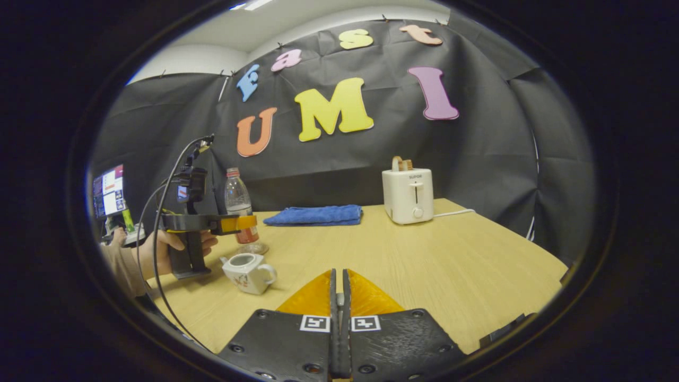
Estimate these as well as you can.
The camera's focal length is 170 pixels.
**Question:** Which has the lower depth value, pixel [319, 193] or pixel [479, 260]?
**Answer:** pixel [479, 260]

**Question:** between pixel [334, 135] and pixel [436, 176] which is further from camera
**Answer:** pixel [334, 135]

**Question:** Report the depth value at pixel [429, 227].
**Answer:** 15.7 inches

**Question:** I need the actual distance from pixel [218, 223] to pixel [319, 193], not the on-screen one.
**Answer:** 21.0 inches

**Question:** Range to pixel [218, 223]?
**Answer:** 9.9 inches

